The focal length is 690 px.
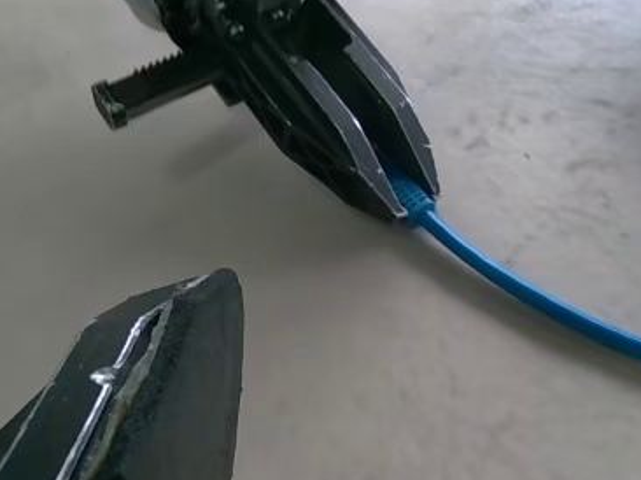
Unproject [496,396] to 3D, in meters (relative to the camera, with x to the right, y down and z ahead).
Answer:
(0.042, 0.038, 0.165)

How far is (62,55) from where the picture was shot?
299mm

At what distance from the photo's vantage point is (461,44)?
0.841 feet

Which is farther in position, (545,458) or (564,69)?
(564,69)

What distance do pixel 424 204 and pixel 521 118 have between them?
53mm

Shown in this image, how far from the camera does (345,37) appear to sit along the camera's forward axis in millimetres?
218

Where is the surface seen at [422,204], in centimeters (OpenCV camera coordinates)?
(3.0, -1.0, 20.0)

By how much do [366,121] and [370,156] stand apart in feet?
0.087

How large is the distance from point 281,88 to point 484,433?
0.359ft

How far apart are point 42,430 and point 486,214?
15.8cm

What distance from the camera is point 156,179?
0.232 meters

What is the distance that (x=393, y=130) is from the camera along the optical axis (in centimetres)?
21.1

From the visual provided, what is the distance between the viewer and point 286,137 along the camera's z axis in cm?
20.8

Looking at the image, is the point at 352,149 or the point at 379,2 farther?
the point at 379,2

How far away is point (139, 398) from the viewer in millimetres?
67

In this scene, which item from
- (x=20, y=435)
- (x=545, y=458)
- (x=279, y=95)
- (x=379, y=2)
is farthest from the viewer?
(x=379, y=2)

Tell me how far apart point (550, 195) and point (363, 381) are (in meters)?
0.080

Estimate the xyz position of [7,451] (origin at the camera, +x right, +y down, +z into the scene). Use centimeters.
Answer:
(-2.7, 1.9, 6.3)

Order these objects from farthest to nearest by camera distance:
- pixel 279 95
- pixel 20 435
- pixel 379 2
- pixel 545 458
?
pixel 379 2 → pixel 279 95 → pixel 545 458 → pixel 20 435

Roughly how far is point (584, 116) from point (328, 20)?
0.089 metres

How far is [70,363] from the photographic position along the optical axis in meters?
0.072

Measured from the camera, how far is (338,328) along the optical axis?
184 millimetres
